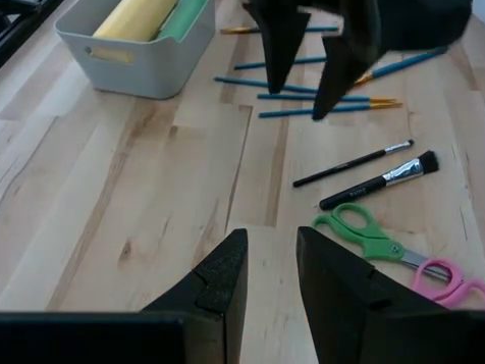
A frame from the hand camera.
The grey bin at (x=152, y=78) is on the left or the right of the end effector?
Left.

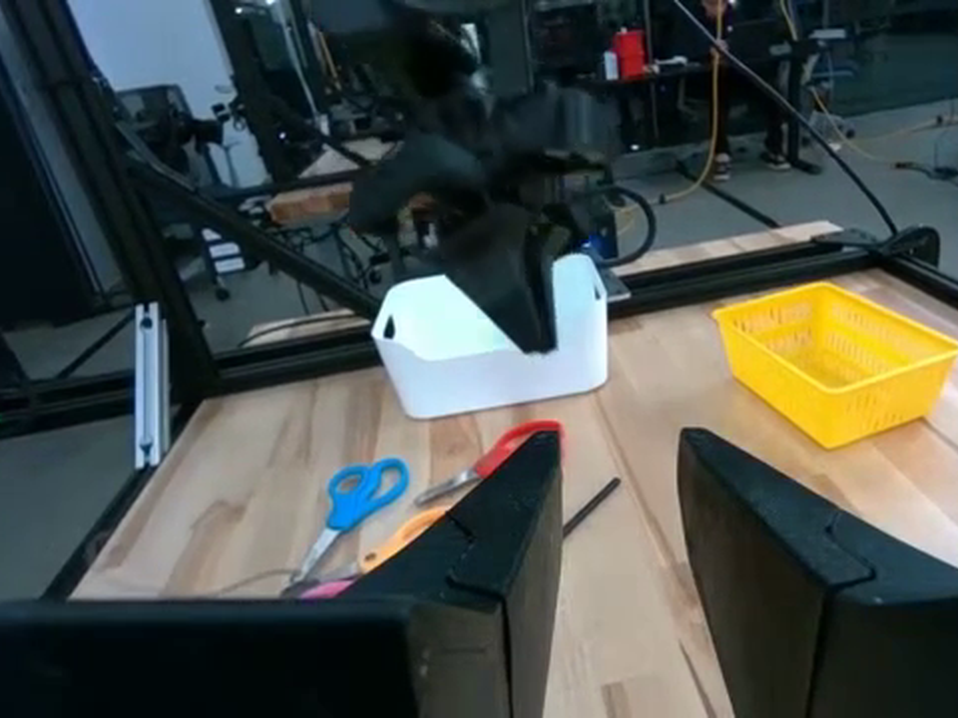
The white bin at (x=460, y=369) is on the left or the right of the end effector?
Left.

